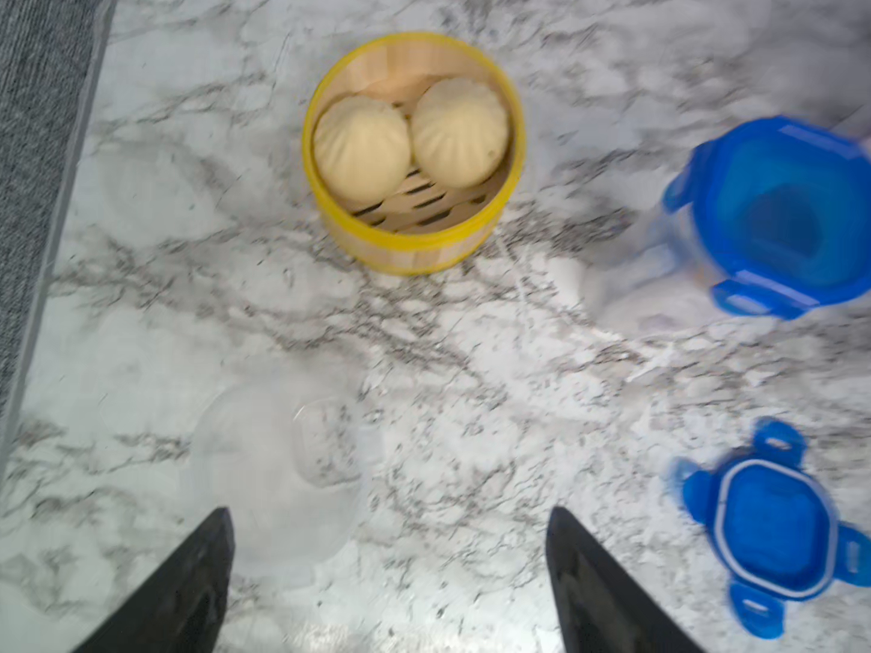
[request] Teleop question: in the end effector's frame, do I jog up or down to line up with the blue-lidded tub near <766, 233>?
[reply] up
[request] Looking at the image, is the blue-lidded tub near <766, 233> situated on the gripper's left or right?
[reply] right
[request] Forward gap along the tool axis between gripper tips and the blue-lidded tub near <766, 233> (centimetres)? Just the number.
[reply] 10.8
